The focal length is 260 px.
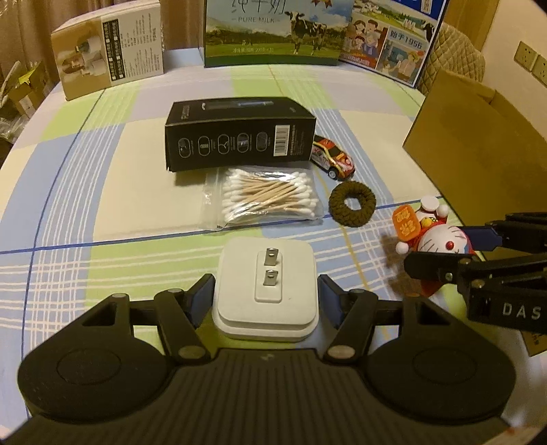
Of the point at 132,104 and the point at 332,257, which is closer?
the point at 332,257

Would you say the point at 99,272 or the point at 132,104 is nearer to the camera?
the point at 99,272

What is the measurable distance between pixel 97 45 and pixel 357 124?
0.411 meters

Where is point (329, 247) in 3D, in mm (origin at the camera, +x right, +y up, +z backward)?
(51, -24, -205)

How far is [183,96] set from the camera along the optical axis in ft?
1.038

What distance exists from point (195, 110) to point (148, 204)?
0.092 metres

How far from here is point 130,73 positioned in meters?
0.324

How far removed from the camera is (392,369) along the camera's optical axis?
51mm

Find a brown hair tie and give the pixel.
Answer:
(352, 204)

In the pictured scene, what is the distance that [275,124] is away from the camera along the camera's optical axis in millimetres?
201

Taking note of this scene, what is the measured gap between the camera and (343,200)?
22.1 cm

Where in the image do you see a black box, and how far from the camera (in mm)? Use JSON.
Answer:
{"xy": [239, 137], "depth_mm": 200}

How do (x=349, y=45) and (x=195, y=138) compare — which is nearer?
(x=195, y=138)

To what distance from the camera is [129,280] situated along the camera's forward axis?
167 mm

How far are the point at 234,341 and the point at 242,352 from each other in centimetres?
9.2

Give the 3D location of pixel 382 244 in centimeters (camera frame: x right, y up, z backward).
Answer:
(10.3, -2.4, -21.2)

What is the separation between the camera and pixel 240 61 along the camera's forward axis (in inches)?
15.25

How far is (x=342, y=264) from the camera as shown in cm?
19.7

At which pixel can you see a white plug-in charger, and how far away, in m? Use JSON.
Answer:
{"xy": [267, 274], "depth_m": 0.138}

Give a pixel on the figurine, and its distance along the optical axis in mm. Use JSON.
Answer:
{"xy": [438, 240], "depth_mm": 141}

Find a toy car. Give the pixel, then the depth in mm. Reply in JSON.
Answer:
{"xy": [333, 157], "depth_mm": 244}

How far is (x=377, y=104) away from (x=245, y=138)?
0.969 ft
